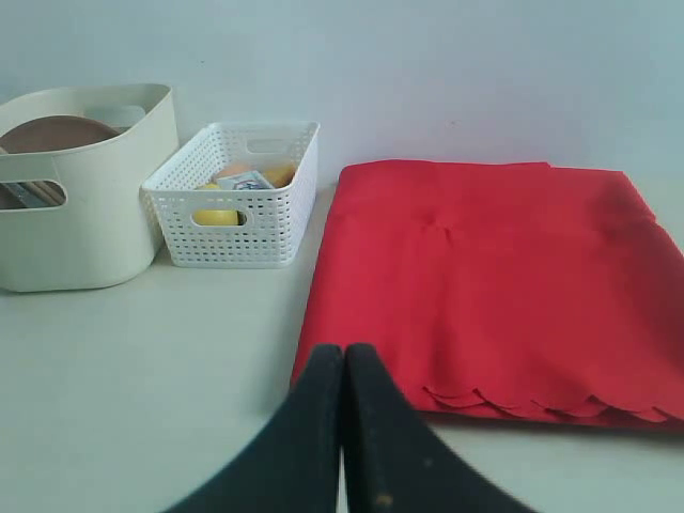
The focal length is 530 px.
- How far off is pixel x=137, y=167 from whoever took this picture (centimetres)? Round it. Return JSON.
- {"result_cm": 49}
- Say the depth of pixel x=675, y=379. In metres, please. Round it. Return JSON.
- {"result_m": 0.36}
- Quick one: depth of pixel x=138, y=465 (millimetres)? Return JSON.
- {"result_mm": 328}
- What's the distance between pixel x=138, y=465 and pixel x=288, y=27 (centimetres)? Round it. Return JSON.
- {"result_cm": 47}
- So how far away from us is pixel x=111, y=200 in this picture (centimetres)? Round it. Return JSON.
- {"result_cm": 47}
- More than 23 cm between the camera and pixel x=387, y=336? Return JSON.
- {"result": true}
